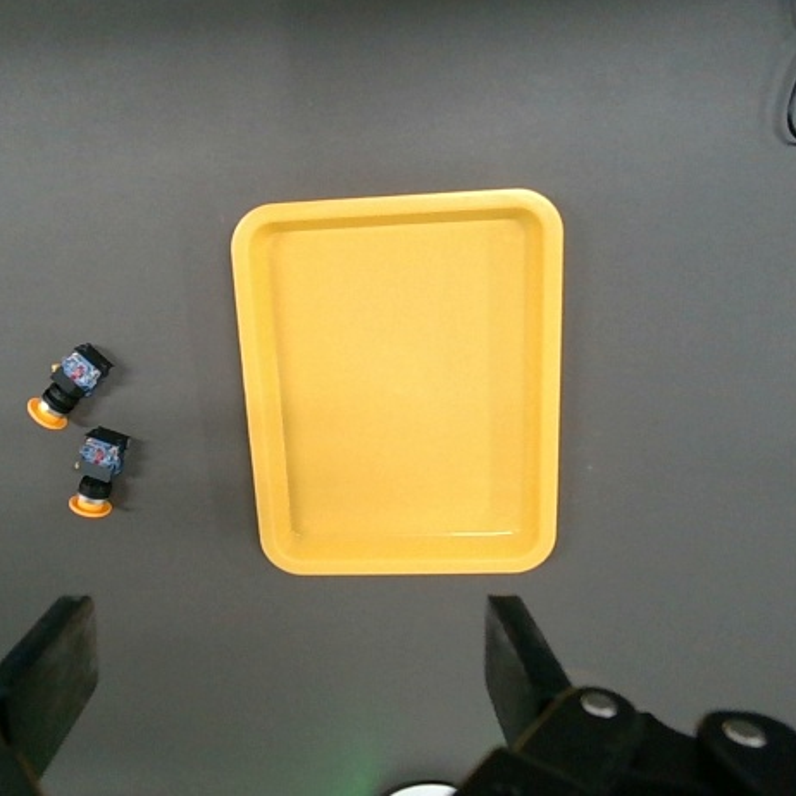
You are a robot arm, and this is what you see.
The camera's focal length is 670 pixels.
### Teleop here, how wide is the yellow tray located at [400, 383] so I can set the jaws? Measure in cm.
Around 26.5 cm

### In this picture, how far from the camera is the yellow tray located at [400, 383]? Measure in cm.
Around 59.2 cm

